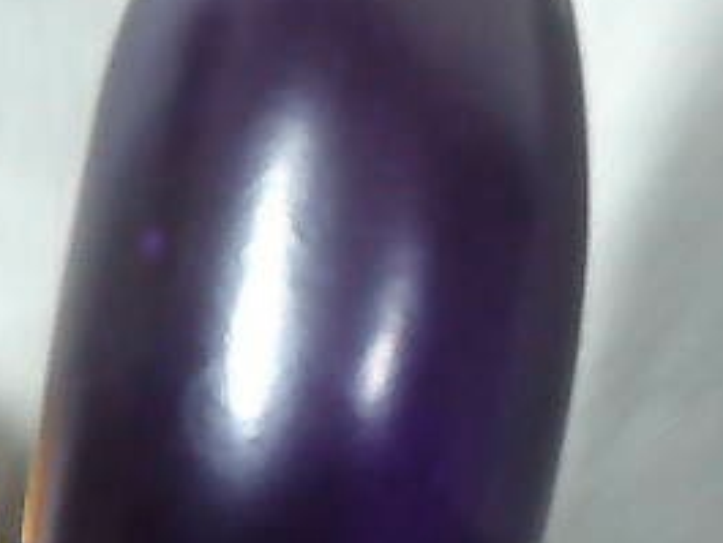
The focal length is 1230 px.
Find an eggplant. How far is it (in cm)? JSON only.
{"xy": [312, 361], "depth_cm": 8.5}
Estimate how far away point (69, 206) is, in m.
0.300
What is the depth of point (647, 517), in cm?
25.3
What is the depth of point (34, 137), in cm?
30.6
